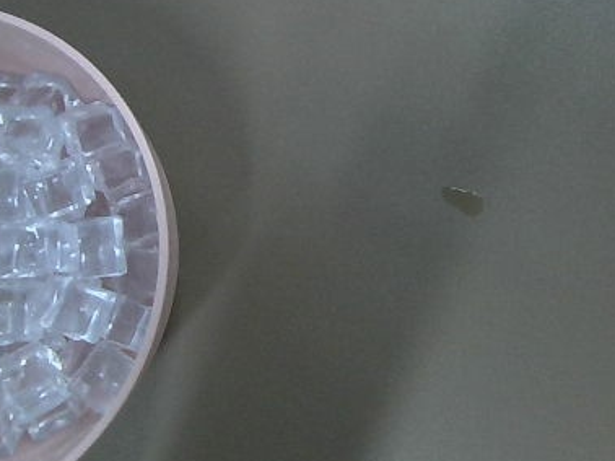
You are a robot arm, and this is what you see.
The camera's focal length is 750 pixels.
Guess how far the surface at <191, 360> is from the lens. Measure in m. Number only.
0.384
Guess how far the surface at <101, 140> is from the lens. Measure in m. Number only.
0.335
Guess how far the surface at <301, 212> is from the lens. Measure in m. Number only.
0.380
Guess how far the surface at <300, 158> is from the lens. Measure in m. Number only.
0.381
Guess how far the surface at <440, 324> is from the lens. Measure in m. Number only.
0.368
